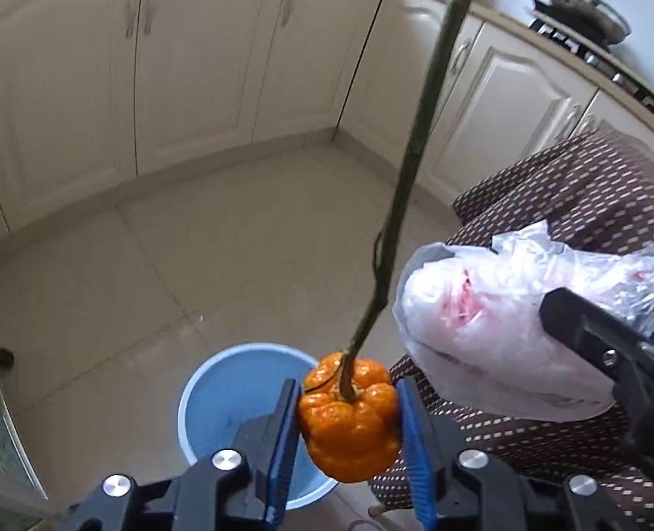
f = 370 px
From the camera's viewpoint, the farther of the orange pumpkin @ (351, 424) and the blue bin @ (218, 411) is the blue bin.
A string stretched from the spot at pixel (263, 368) to the blue bin @ (218, 411) would measure 4.5 in.
The camera is separated from the spot at pixel (104, 477) by 20.7 in.
Between the spot at pixel (318, 181) and the spot at pixel (406, 418), the nearer to the camera turns out to be the spot at pixel (406, 418).
Looking through the camera, the spot at pixel (534, 179) is about 13.5 in away.
The distance from the camera to the spot at pixel (263, 368) is 21.6 in.
Seen from the camera, the spot at pixel (119, 439) lies at a depth of 23.2 in.
Going straight from the orange pumpkin @ (351, 424) to the spot at pixel (119, 439) covers 27.9 in.
